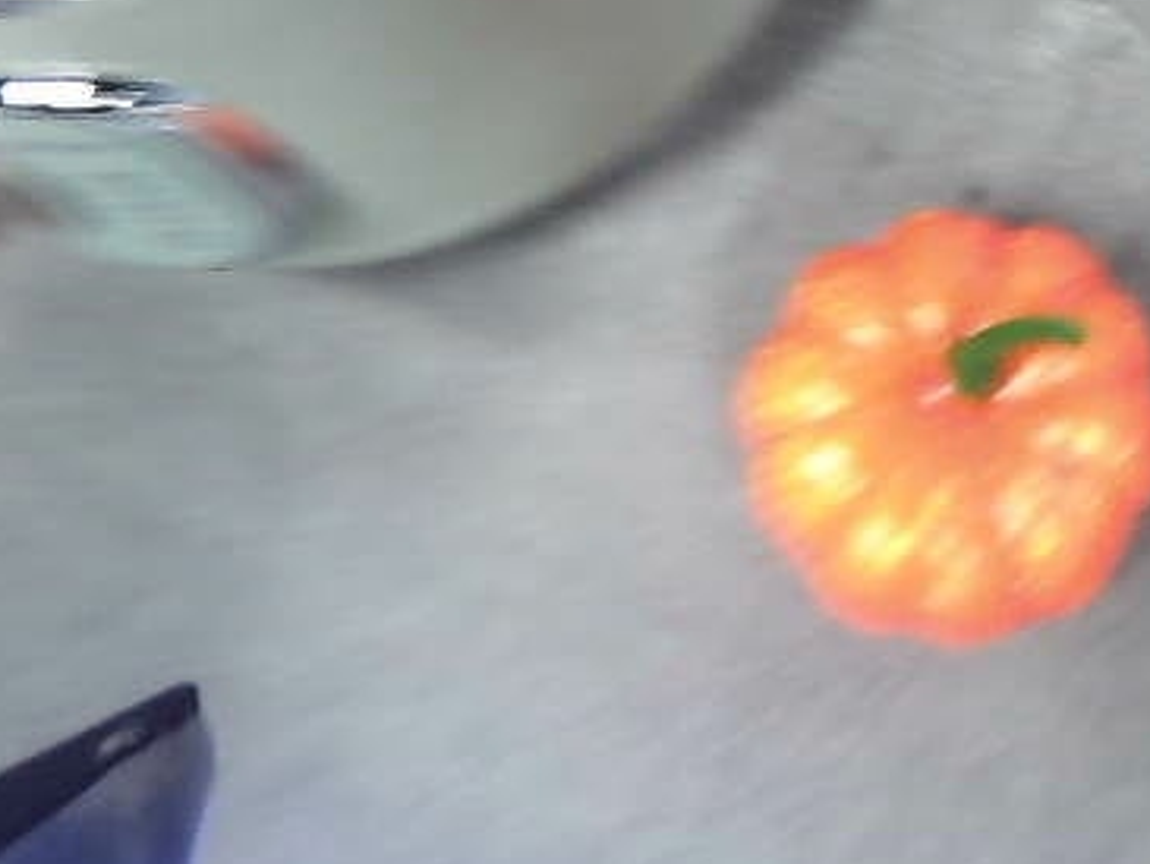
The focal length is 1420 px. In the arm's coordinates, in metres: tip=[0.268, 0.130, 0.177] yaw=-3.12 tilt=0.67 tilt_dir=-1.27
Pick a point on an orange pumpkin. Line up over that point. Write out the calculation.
Orange pumpkin: pixel (949, 408)
Spot straight below the gripper: (877, 789)
Gap right in the image ≈ 0.019 m
Gap up in the image ≈ 0.068 m
Image right, in the arm's axes = (cos(yaw), sin(yaw)) = (cos(-3.12), sin(-3.12)) = (-1.000, -0.022)
Image up, in the arm's axes = (-sin(yaw), cos(yaw)) = (0.022, -1.000)
Move = gap right × image right + gap up × image up = 0.019 × (-1.000, -0.022) + 0.068 × (0.022, -1.000) = (-0.018, -0.068) m
New position = tip + move = (0.268, 0.130) + (-0.018, -0.068) = (0.250, 0.062) m
Length of the move = √((-0.018)² + (-0.068)²) = 0.070 m
Already lined up (within 0.02 m)? 0.070 ≥ 0.02, so no
